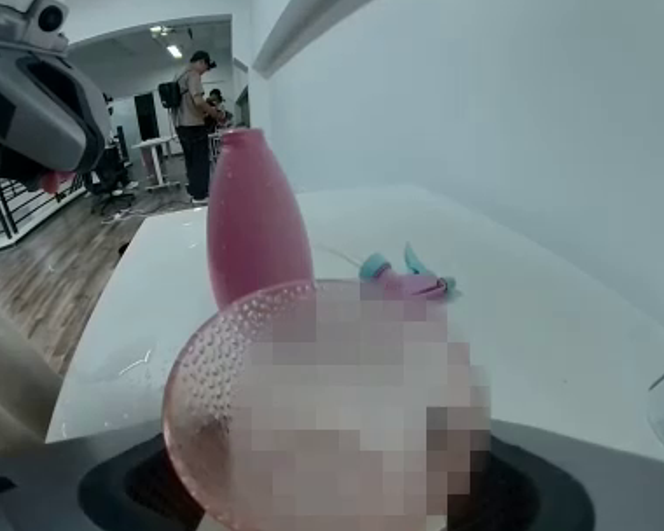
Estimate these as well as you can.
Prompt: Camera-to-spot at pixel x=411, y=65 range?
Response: 62.0 cm

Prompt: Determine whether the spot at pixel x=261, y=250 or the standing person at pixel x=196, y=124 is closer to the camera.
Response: The spot at pixel x=261, y=250

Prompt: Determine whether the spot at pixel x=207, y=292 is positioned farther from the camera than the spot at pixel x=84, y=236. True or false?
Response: False

